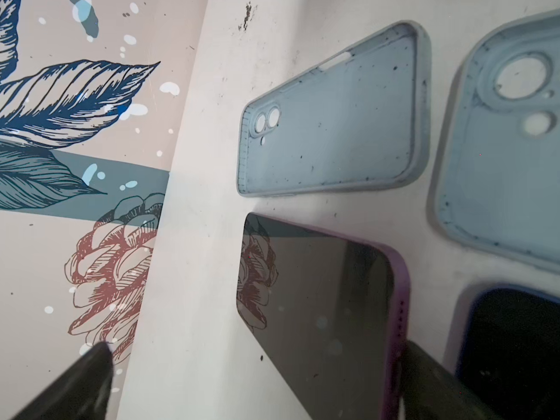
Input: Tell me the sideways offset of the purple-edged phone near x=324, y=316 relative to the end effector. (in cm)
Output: 3.7 cm to the right
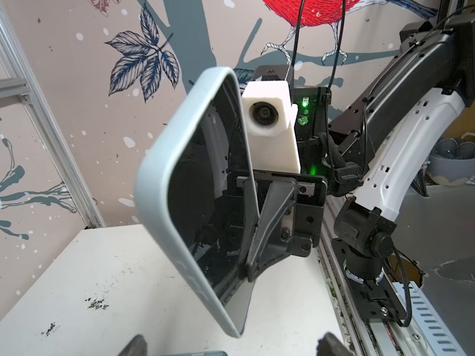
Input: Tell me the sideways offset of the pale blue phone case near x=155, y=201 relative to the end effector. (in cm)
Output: 2.0 cm to the left
